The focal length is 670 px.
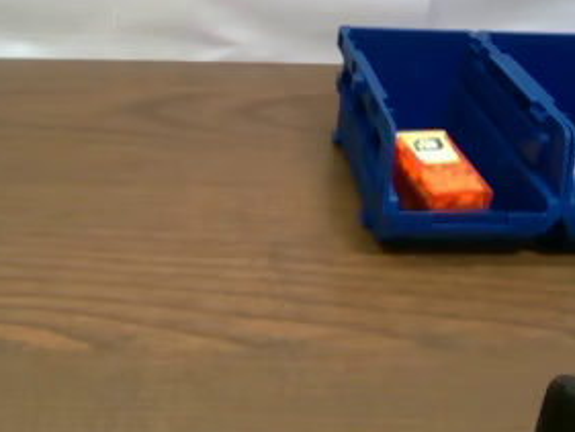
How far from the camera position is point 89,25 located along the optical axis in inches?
21.94

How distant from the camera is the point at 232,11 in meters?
0.563

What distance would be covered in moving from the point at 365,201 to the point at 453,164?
54 millimetres

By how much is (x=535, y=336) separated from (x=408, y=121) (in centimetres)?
19.8

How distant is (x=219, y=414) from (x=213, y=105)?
294mm

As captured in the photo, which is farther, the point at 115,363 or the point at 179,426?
the point at 115,363

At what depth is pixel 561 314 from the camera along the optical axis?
371mm

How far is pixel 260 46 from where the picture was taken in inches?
23.02

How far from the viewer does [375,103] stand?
0.386 meters

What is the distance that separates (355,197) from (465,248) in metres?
0.075

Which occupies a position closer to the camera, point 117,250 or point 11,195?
point 117,250

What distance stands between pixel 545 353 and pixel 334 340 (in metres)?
0.103

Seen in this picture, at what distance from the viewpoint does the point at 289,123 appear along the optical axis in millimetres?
516

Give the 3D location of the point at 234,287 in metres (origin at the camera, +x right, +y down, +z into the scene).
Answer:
(-0.030, 0.038, 0.359)

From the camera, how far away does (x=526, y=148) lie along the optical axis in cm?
40.1

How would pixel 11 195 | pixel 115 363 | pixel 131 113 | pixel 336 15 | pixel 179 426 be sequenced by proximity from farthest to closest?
1. pixel 336 15
2. pixel 131 113
3. pixel 11 195
4. pixel 115 363
5. pixel 179 426

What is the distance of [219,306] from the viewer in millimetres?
346

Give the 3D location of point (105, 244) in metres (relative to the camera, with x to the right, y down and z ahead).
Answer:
(-0.105, 0.016, 0.374)

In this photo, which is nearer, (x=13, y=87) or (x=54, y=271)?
(x=54, y=271)

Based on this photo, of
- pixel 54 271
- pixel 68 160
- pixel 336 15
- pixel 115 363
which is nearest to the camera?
pixel 115 363

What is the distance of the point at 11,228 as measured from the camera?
377 millimetres

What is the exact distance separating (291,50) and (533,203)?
27.7 cm

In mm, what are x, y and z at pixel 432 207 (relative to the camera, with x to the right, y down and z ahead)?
(79, -5, 381)
